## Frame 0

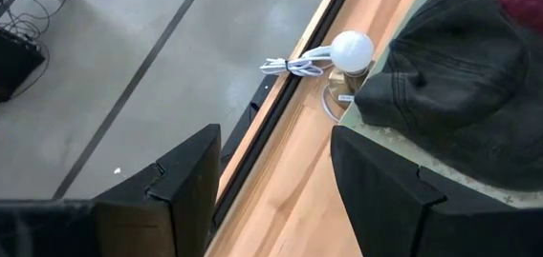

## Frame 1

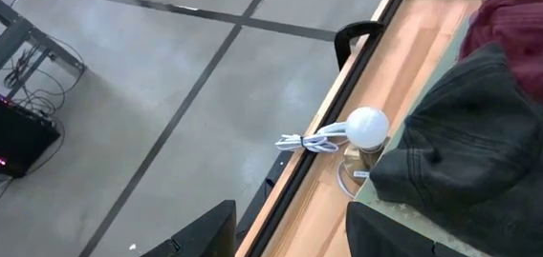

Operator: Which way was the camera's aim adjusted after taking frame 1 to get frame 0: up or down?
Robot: down
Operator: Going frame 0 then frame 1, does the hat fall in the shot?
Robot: yes
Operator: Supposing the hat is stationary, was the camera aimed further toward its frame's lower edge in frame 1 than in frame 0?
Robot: no
